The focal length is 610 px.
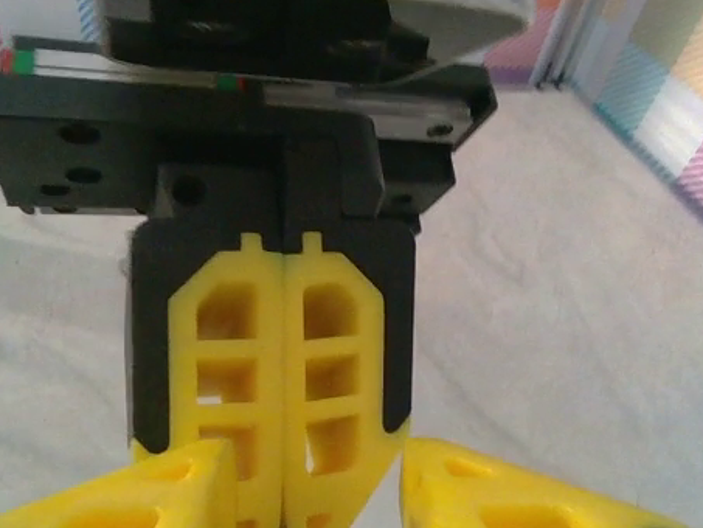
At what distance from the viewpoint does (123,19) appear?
0.216 ft

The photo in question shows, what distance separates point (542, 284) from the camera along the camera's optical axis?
1.765 feet

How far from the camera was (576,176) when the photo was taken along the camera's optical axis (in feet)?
2.208

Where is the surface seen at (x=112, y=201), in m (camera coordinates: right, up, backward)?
(-0.049, 0.013, -0.121)

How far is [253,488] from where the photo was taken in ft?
0.342

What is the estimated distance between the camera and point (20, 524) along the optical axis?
0.065 metres

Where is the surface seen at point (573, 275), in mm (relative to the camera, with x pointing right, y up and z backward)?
(196, -10, -555)

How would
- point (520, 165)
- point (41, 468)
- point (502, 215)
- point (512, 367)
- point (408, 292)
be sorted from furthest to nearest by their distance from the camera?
1. point (520, 165)
2. point (502, 215)
3. point (512, 367)
4. point (41, 468)
5. point (408, 292)

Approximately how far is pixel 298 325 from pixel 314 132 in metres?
0.035

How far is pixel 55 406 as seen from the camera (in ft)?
1.241

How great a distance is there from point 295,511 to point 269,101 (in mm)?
73

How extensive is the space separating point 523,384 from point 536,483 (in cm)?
40.2

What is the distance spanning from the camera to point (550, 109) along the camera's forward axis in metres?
0.771

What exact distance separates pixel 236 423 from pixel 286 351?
0.048 feet

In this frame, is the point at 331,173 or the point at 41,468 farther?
the point at 41,468

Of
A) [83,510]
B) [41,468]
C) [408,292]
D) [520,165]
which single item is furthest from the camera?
[520,165]

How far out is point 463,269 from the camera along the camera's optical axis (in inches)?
21.07

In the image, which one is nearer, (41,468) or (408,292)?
(408,292)

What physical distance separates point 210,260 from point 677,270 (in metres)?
0.582

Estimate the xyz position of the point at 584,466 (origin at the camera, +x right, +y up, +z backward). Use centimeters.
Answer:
(15.4, -13.4, -41.9)

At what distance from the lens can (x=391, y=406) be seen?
11.4 cm

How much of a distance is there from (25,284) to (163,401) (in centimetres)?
40.2
